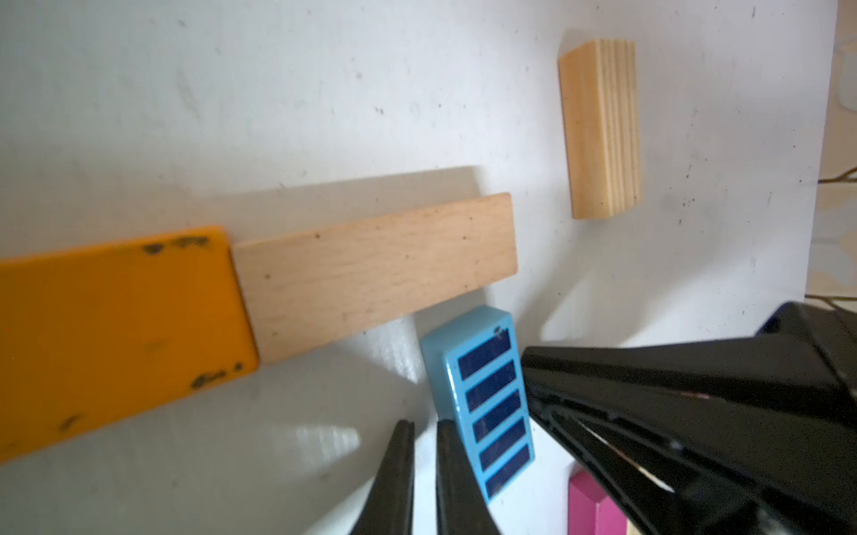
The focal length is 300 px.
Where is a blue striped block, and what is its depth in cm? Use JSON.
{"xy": [471, 355], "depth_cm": 8.8}
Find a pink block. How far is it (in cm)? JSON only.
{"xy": [596, 517], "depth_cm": 13.5}
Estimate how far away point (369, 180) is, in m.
0.081
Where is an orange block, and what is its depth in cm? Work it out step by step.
Location: (126, 327)
Edges: (88, 247), (130, 414)
Size in pixels = √((130 - 88)² + (414 - 247)²) = 172 px
Physical size ≈ 2.8 cm
Depth = focal length × physical size / size in pixels = 300 × 2.8 / 172 = 4.9 cm
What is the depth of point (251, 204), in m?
0.068
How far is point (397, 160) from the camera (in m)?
0.084
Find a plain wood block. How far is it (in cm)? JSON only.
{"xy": [328, 283], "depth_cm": 6.7}
